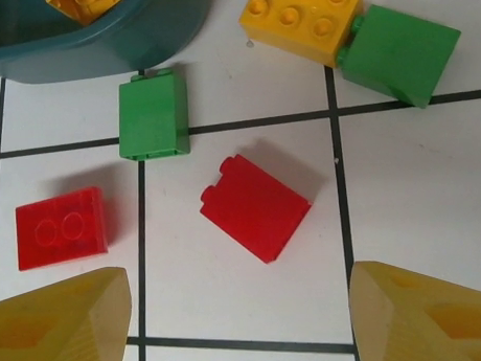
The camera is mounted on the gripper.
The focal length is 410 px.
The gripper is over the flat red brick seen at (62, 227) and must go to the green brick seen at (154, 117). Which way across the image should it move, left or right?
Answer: right
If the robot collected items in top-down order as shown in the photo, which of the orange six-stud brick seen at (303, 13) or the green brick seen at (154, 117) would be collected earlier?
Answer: the orange six-stud brick
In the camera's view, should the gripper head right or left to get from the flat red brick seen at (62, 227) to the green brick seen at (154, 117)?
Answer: right
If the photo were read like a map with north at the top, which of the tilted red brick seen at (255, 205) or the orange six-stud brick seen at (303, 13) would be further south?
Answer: the tilted red brick
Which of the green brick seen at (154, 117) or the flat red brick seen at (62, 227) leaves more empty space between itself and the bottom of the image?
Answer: the green brick
